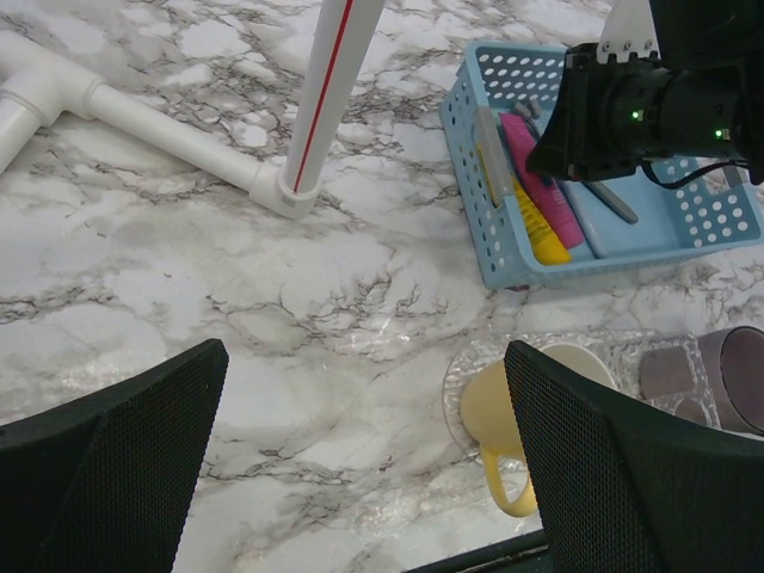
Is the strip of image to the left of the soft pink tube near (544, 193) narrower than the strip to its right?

No

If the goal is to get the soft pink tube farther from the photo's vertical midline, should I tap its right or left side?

Left

